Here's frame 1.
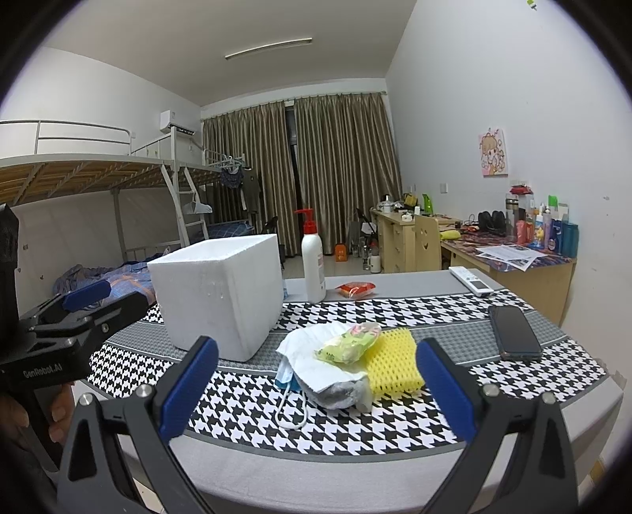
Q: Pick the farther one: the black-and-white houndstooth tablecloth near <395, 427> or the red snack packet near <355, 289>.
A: The red snack packet.
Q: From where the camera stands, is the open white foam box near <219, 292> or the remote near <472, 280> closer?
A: The open white foam box.
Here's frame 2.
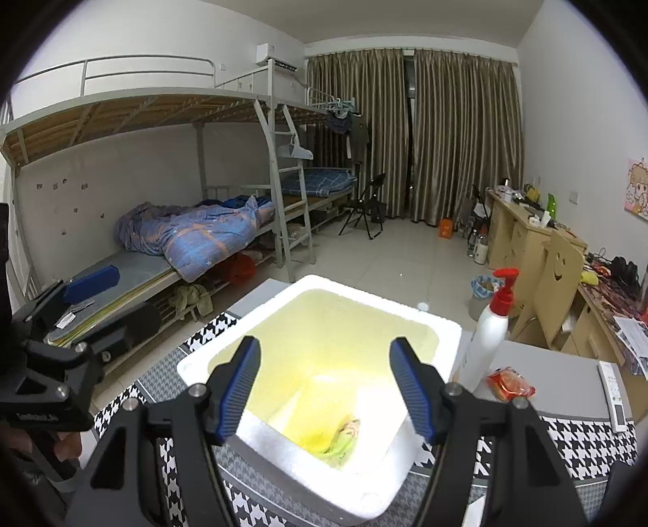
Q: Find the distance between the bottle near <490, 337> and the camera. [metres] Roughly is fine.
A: About 0.23 m.
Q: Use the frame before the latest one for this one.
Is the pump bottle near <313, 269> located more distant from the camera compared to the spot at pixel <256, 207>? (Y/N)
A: N.
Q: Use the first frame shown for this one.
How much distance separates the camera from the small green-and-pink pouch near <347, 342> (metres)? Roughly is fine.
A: About 0.28 m.
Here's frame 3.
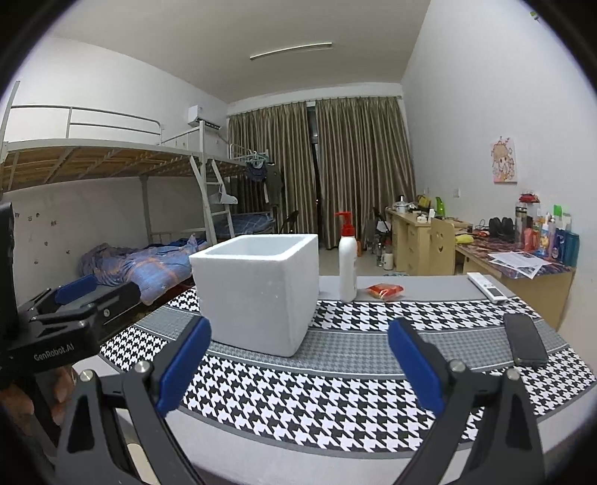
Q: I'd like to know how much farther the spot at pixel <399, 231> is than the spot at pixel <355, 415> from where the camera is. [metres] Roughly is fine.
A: About 2.28 m.
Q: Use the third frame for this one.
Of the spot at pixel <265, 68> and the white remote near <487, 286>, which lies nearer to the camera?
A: The white remote near <487, 286>.
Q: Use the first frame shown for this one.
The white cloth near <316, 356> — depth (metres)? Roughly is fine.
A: About 0.29 m.
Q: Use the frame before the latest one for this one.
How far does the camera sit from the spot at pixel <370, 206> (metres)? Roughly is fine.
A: About 3.12 m.
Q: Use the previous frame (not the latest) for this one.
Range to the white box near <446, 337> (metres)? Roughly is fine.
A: About 0.19 m.
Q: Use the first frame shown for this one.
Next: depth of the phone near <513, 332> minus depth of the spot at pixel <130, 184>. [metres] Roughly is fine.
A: About -1.69 m.
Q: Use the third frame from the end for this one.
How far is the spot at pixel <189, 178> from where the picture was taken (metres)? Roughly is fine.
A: About 2.03 m.
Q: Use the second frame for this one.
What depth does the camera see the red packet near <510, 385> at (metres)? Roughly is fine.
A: About 0.27 m.
